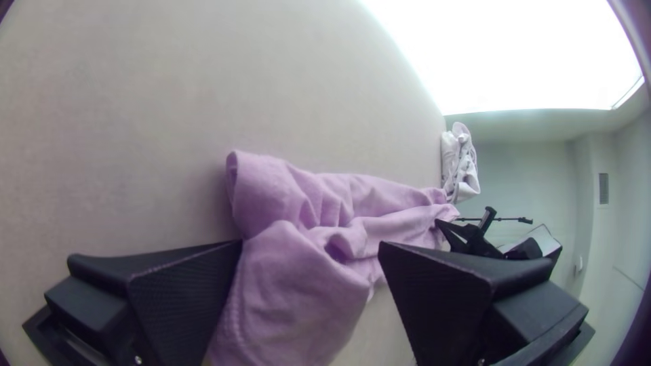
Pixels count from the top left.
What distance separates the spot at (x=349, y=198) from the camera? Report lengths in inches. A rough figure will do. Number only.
6
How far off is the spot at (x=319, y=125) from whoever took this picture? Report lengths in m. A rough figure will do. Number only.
0.17
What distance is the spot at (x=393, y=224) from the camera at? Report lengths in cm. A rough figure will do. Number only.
21
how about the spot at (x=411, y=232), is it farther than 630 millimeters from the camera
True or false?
false
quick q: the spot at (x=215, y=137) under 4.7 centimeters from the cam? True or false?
false
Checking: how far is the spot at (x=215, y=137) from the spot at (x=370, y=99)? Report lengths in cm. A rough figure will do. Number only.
19
